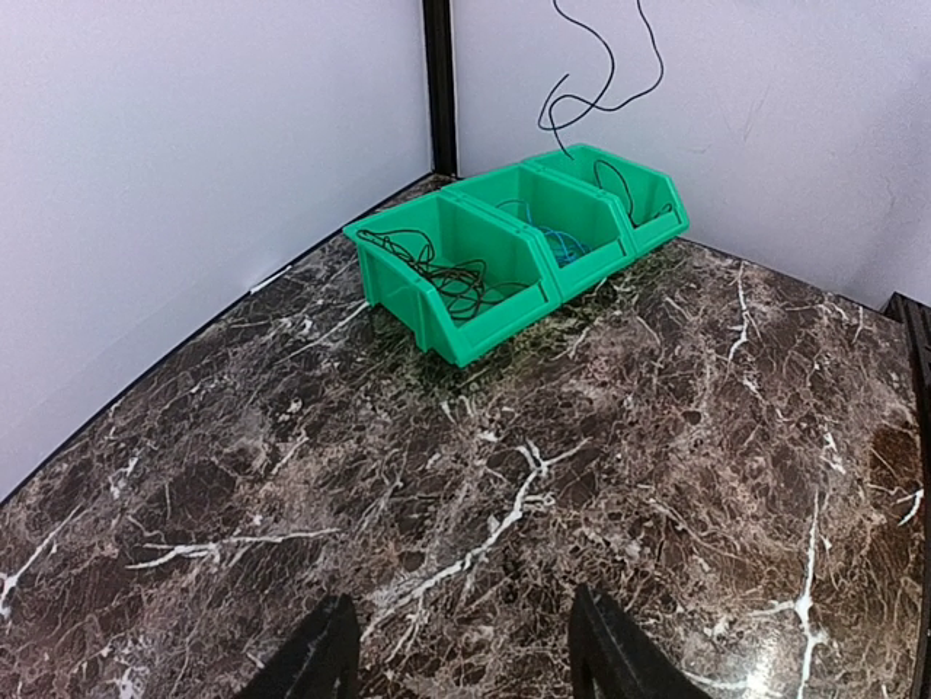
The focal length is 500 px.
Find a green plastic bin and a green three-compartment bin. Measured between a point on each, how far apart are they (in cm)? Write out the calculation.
Green plastic bin: pixel (467, 233), depth ≈ 49.8 cm
Green three-compartment bin: pixel (570, 233), depth ≈ 54.4 cm
Gap in the image plane ≈ 11.9 cm
Depth gap = 54.4 − 49.8 = 4.6 cm
Total distance = √(gap in the image plane² + depth gap²) = √(11.9² + 4.6²) = 12.8 cm
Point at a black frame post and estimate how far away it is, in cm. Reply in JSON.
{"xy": [438, 64], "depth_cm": 67.7}
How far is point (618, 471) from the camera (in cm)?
34.4
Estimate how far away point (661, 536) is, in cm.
30.3
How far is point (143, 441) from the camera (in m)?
0.378
